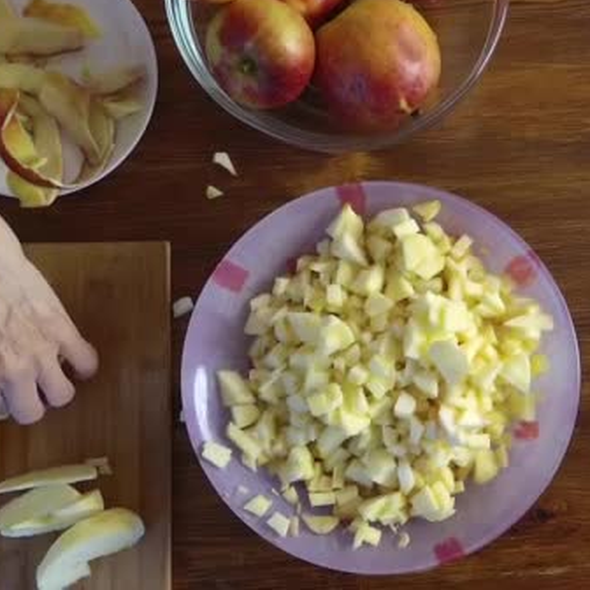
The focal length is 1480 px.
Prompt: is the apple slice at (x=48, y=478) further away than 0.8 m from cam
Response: yep

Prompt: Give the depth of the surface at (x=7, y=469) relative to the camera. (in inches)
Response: 40.0 in

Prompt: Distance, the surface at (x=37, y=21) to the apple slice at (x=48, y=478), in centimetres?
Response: 30.7 cm

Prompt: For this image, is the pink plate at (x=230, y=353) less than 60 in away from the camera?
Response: yep

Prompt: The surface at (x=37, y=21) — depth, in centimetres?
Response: 99.8 cm

